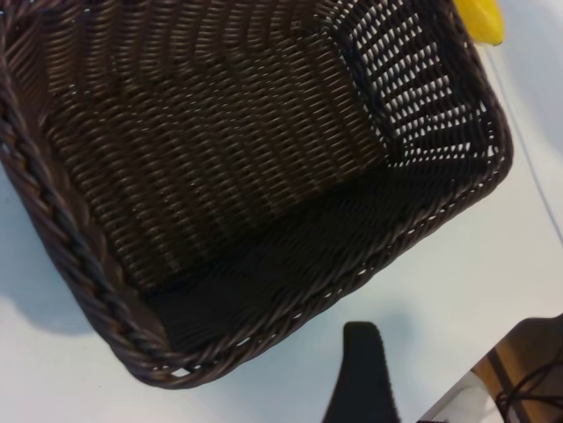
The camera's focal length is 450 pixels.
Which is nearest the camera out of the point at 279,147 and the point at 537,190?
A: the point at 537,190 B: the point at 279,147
B
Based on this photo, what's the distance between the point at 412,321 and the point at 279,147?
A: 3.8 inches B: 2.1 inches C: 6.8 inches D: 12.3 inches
C
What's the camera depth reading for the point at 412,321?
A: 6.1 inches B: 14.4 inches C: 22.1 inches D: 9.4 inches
B
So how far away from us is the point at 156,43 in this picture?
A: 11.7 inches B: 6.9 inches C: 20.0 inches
A
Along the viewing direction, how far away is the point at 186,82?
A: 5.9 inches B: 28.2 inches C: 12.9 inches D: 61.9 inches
C
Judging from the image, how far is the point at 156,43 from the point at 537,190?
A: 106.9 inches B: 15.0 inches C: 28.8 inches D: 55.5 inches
B
